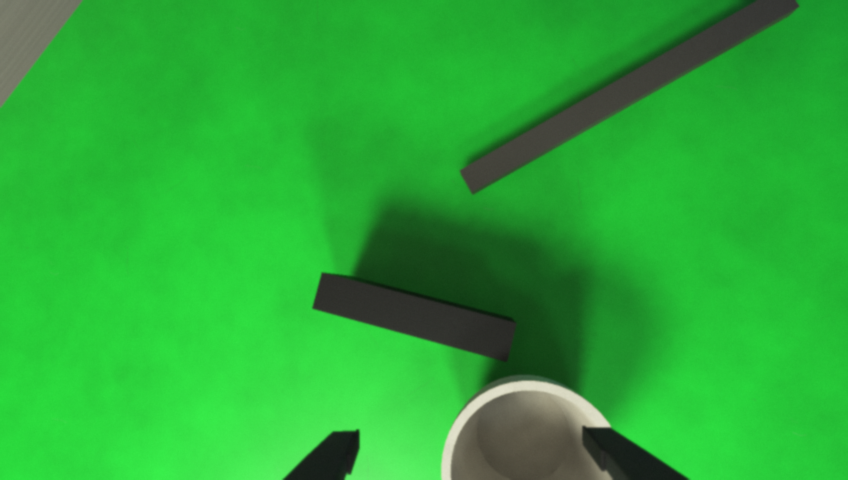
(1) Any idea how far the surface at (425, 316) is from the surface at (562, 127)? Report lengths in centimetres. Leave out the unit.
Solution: 14.4
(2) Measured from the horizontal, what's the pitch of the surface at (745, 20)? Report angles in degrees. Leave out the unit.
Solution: 0
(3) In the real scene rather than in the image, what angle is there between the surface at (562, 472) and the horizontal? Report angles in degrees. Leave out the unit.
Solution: 72
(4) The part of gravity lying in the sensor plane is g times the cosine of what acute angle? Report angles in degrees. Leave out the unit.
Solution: 81
